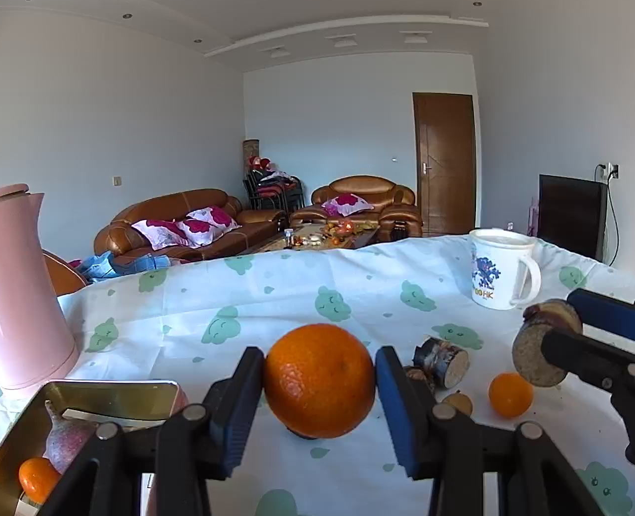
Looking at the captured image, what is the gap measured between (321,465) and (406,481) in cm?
5.8

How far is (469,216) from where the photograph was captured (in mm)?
3980

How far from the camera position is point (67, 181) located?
1.826 meters

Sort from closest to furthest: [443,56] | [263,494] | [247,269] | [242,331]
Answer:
1. [263,494]
2. [242,331]
3. [247,269]
4. [443,56]

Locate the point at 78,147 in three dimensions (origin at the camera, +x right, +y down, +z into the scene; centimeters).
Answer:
(-204.6, -98.9, 188.2)

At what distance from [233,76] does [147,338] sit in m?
4.829

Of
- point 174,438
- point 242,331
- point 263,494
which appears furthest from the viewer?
point 242,331

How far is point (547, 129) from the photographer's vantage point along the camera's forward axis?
1.866 m

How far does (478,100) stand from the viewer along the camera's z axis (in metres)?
3.449

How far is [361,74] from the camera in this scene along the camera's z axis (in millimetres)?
3813

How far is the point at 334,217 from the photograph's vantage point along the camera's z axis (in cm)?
338.2

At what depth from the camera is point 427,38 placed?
3.040m

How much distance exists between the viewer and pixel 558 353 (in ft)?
0.317

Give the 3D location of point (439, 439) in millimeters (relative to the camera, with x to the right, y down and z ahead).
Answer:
(32, 47, 65)

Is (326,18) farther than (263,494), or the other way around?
(326,18)

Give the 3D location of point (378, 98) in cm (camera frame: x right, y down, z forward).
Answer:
(86.4, -229.5, 385.3)

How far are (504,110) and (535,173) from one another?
3.329 ft

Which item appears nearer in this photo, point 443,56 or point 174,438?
point 174,438

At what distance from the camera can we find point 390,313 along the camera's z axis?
378 millimetres

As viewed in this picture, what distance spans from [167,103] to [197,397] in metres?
3.634

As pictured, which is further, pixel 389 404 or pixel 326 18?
pixel 326 18

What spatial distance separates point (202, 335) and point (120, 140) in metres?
2.943

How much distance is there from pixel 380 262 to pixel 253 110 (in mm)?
4702
